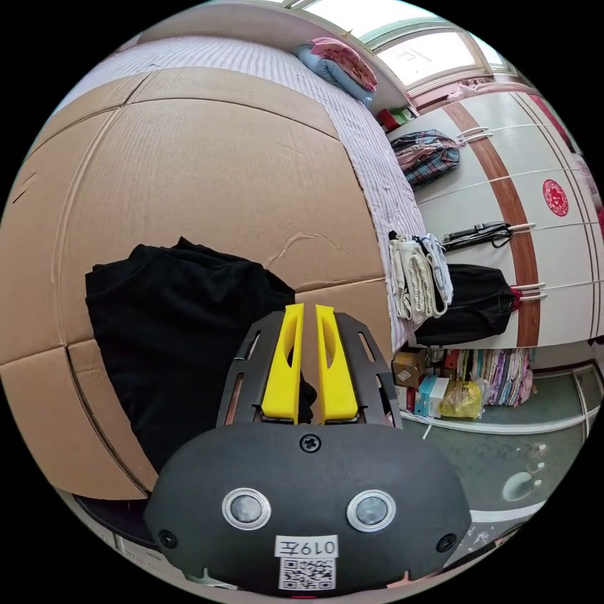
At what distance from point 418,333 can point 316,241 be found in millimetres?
3135

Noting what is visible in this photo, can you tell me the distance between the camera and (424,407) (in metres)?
2.831

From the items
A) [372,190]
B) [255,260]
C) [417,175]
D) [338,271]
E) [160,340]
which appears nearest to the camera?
[160,340]

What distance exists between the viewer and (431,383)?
3.053 m

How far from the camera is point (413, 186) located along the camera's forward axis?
101.37 inches

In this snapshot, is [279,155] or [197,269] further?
[279,155]

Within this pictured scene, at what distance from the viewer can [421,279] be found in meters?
1.058

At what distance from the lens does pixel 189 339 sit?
0.347 meters

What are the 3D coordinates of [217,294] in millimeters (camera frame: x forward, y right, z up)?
(388, -206, 34)

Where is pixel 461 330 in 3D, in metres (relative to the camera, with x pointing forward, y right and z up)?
(2.438, 2.833, -0.388)

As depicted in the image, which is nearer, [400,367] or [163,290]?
[163,290]

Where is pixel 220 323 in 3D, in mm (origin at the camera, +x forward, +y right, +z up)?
(387, -197, -34)

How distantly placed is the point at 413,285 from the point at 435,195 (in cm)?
310.8

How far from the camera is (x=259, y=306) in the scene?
17.25 inches

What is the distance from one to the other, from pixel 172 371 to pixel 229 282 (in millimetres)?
249

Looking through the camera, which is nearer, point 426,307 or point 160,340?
point 160,340

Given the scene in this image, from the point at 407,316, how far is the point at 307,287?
2.914 feet

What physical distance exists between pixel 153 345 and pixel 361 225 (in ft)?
3.232

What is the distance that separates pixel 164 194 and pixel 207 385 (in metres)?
0.527

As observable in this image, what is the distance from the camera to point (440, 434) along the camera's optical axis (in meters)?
2.265

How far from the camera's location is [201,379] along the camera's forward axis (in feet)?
1.143

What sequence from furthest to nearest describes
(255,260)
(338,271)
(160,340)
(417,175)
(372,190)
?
1. (417,175)
2. (372,190)
3. (338,271)
4. (255,260)
5. (160,340)

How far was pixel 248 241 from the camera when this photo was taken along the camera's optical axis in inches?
19.52
